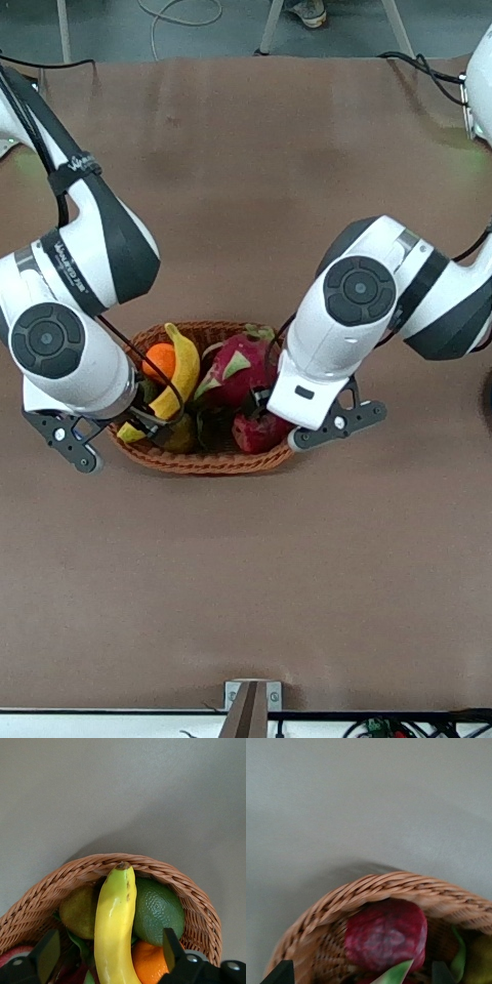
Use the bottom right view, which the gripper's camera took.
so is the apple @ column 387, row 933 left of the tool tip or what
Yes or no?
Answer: No.
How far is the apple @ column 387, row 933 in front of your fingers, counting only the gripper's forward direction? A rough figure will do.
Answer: 4 centimeters.
